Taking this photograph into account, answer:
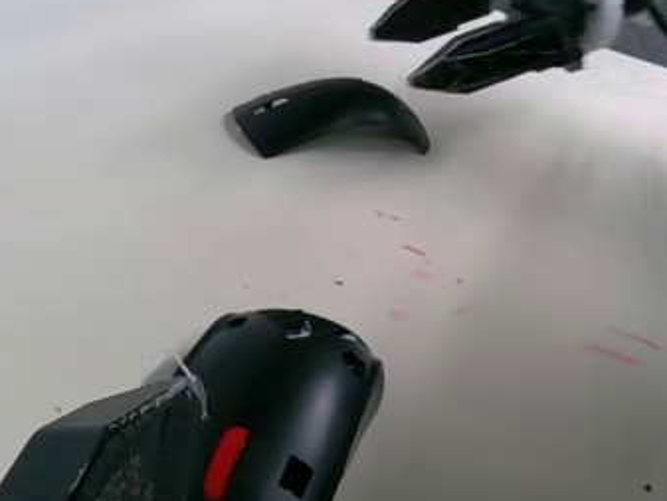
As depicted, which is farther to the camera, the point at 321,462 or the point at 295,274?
the point at 295,274

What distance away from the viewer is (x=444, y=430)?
0.867 ft

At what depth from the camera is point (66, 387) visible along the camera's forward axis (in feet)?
0.848

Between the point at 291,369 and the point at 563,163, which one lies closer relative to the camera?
the point at 291,369

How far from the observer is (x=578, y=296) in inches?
13.60

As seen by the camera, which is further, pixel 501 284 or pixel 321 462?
pixel 501 284

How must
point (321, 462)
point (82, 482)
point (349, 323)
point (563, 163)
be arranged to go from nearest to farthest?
point (82, 482), point (321, 462), point (349, 323), point (563, 163)

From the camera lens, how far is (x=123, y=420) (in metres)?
0.079

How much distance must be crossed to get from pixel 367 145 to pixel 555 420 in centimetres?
21.5

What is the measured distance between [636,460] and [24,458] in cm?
23.7

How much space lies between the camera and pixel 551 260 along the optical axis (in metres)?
0.369

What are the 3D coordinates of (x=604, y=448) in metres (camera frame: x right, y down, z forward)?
(0.097, 0.070, 0.265)

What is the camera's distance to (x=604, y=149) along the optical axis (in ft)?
1.611

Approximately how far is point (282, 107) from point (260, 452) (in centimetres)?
24.6

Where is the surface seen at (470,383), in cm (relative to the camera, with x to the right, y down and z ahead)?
(5.2, 5.0, 28.6)

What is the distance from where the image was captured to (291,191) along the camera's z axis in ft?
1.275

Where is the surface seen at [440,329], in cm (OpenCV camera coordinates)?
(4.4, 3.2, 31.3)

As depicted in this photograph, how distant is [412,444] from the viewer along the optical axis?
0.841 ft

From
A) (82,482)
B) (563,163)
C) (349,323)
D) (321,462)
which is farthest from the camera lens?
(563,163)

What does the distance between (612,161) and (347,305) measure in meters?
0.246

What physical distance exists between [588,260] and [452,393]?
0.436ft

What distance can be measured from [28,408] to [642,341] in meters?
0.240

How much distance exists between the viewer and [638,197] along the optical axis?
0.440 meters
